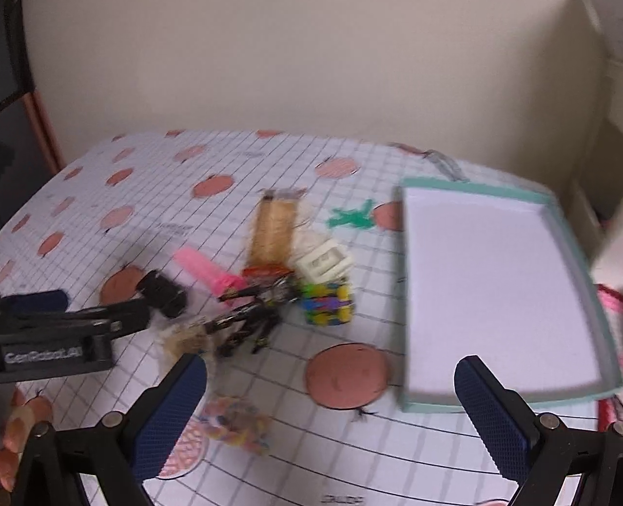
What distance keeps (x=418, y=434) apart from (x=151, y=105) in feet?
3.440

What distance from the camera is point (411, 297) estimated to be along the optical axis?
0.928 ft

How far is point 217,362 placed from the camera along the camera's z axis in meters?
0.253

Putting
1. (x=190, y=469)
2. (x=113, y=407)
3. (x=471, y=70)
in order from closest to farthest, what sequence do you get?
(x=190, y=469) < (x=113, y=407) < (x=471, y=70)

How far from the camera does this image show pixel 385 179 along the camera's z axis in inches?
17.30

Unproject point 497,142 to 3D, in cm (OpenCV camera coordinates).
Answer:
(36.4, -22.4, 48.0)

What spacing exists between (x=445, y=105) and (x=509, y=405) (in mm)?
571

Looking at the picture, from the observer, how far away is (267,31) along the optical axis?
20.37 inches

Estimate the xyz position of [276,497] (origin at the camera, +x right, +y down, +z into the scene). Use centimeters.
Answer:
(-3.0, 18.2, 16.9)

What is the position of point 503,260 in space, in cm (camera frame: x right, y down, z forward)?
(22.7, 0.7, 30.3)

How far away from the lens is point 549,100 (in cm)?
36.7

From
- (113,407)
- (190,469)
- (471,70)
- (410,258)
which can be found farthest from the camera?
(471,70)

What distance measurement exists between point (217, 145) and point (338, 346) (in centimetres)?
51.0

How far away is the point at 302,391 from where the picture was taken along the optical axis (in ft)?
0.758

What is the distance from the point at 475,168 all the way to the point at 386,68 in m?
0.255

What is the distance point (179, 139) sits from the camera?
25.79 inches

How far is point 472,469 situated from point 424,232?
26.7 centimetres

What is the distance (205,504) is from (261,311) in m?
0.179

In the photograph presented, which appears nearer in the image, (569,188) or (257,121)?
(569,188)

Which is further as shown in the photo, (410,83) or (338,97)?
(338,97)

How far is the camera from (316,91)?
581mm

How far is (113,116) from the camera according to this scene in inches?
35.16

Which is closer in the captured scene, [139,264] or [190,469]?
[190,469]
